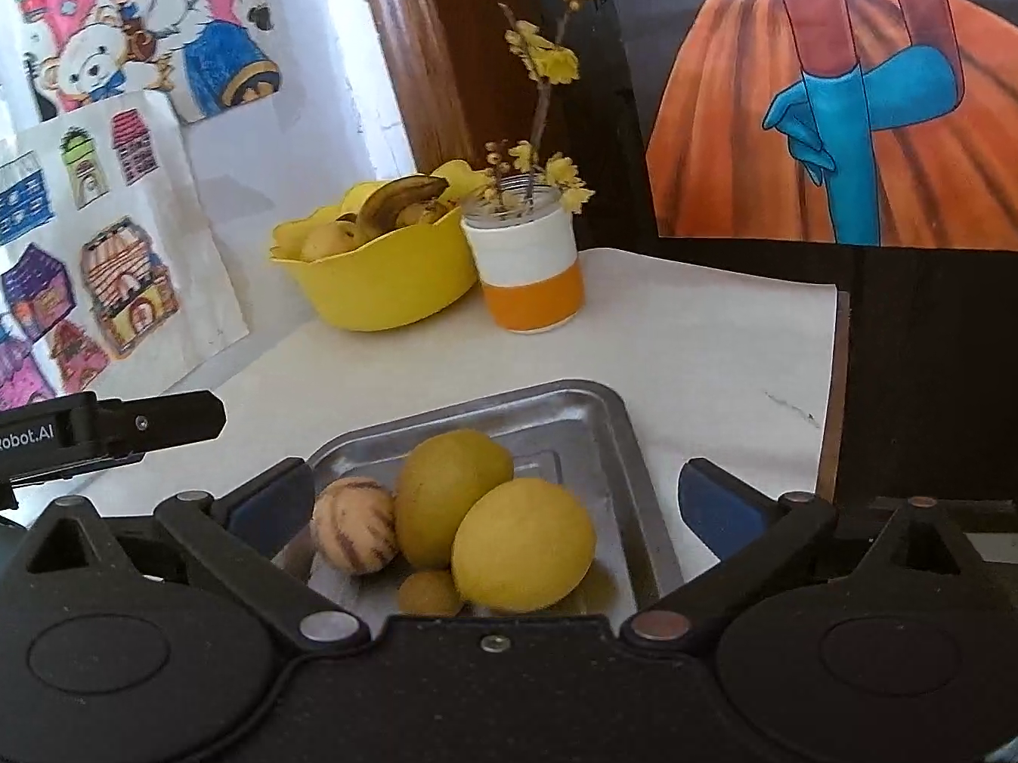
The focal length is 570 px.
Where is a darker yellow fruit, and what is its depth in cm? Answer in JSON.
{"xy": [451, 494], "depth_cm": 24.3}
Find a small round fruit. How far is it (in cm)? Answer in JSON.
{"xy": [430, 592], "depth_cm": 22.0}
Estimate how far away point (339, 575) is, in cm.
26.1
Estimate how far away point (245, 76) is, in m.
0.457
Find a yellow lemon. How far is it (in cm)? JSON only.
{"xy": [523, 543], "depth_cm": 20.4}
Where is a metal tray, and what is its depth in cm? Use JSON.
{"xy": [588, 418], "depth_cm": 31.2}
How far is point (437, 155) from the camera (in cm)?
54.9
